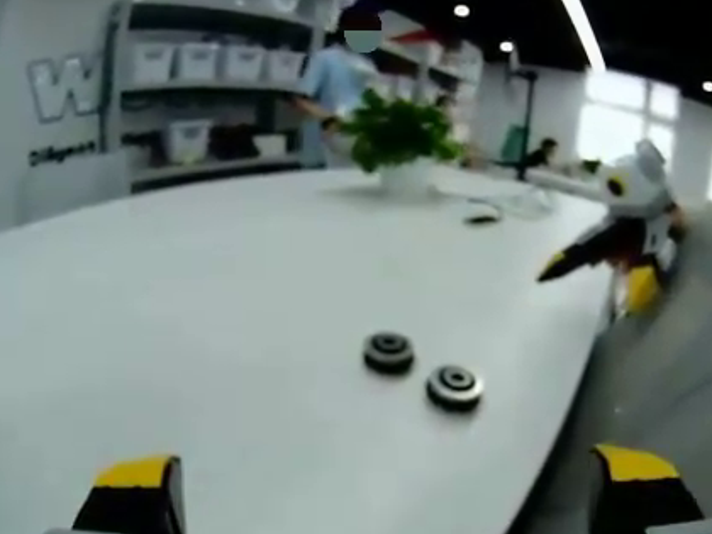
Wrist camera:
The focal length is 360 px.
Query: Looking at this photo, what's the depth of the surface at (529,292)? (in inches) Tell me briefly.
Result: The surface at (529,292) appears at a camera distance of 18.2 inches.
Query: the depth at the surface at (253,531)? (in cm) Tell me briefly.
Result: In camera coordinates, the surface at (253,531) has a depth of 15.0 centimeters.
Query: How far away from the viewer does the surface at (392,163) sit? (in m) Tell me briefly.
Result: The estimated depth of the surface at (392,163) from the camera is 0.945 meters.
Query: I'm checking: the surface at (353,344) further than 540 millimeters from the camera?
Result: No.
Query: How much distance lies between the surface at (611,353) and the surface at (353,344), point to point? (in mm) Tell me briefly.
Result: Between the surface at (611,353) and the surface at (353,344), the distance is 285 millimeters.
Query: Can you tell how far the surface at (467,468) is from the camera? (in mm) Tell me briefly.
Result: The surface at (467,468) sits 198 millimeters from the camera.
